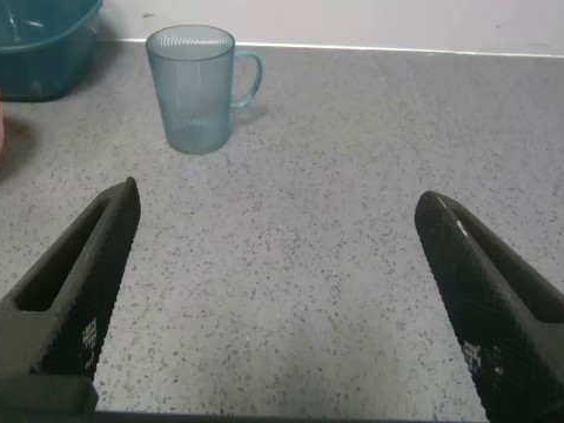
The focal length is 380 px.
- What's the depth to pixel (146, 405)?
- about 227 millimetres
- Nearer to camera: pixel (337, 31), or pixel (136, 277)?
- pixel (136, 277)
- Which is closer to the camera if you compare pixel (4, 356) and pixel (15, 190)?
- pixel (4, 356)
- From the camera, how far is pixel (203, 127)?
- about 385 millimetres
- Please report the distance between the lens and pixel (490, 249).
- about 97 millimetres
